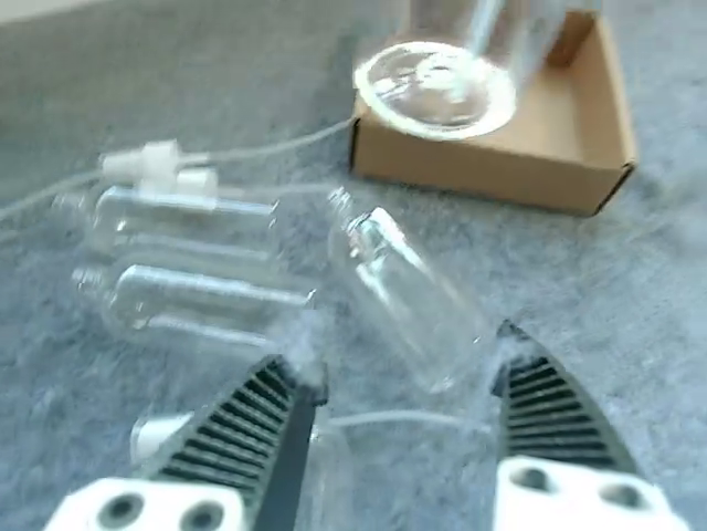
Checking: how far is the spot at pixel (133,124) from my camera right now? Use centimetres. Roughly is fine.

32 cm

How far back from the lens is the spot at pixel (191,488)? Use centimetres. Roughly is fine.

8 cm

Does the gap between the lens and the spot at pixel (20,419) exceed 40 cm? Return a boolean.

False

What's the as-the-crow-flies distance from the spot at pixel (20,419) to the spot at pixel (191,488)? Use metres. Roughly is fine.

0.18 m

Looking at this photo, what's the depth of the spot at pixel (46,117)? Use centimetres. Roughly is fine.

32 cm

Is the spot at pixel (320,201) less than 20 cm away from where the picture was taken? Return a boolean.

False

